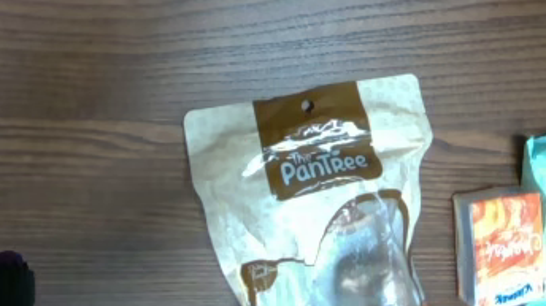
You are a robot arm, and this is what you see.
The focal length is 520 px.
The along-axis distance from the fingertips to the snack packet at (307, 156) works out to 193mm.
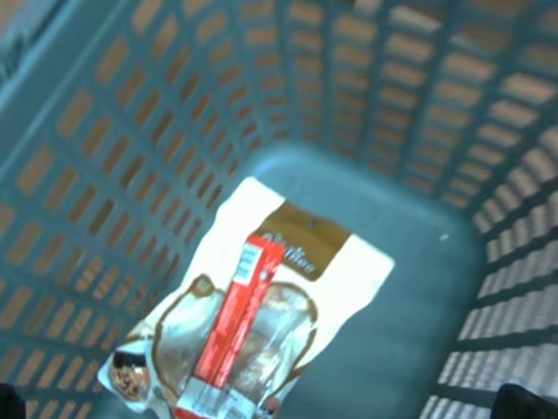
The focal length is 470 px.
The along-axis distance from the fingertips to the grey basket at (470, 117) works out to 224mm.
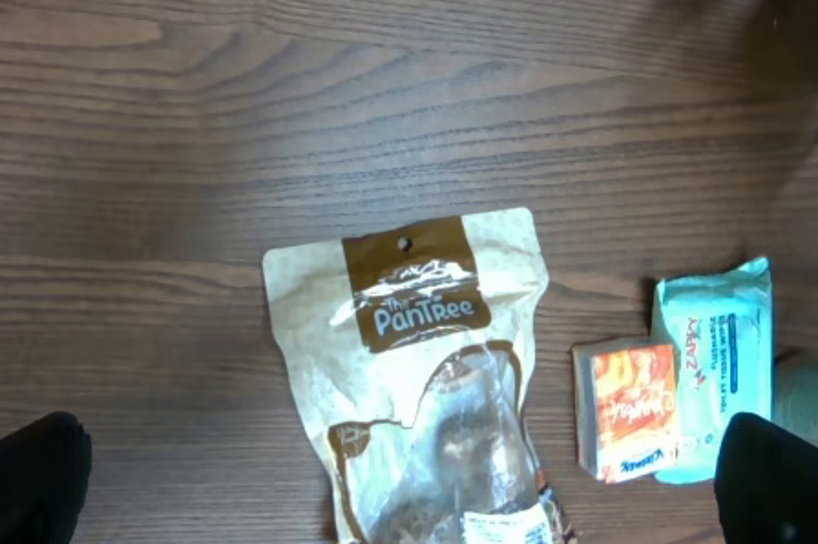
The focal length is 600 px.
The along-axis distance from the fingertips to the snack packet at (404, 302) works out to 193mm.
